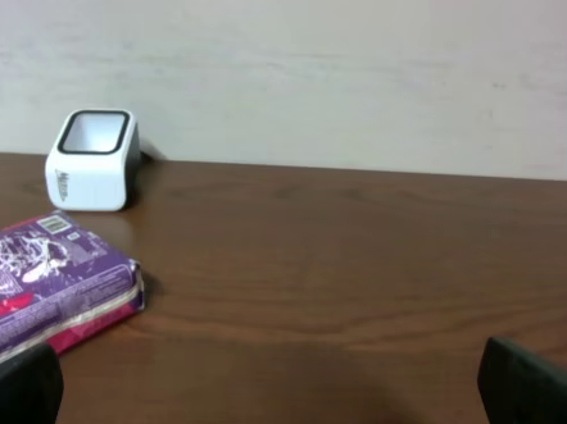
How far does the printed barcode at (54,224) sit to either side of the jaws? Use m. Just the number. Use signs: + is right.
-0.178
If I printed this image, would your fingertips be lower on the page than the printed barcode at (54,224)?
yes
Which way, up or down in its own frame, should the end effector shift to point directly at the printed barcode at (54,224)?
down
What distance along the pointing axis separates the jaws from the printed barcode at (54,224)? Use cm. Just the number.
24.7
